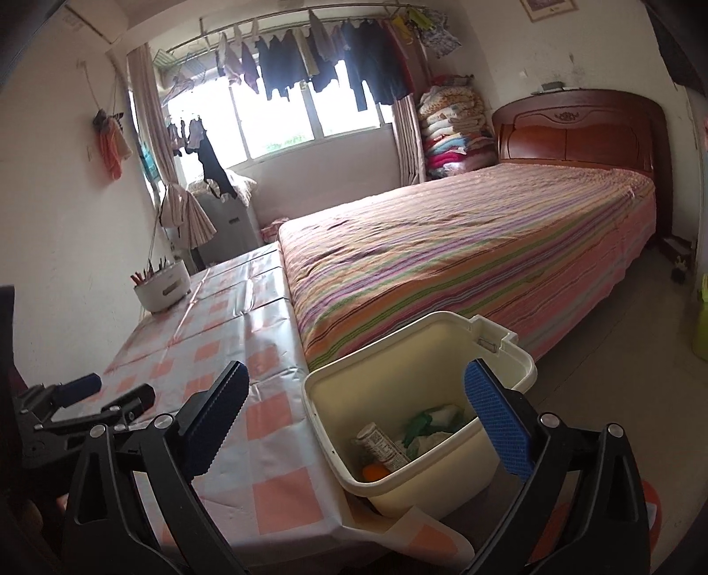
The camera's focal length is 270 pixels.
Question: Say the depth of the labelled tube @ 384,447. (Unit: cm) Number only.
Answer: 28.3

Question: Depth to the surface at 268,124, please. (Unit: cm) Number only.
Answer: 237.9

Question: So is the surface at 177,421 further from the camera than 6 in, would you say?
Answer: No

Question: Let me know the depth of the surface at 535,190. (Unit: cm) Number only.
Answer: 89.2

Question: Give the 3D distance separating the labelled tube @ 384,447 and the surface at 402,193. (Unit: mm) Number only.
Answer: 1359

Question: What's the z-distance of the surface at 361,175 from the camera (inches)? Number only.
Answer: 111.4

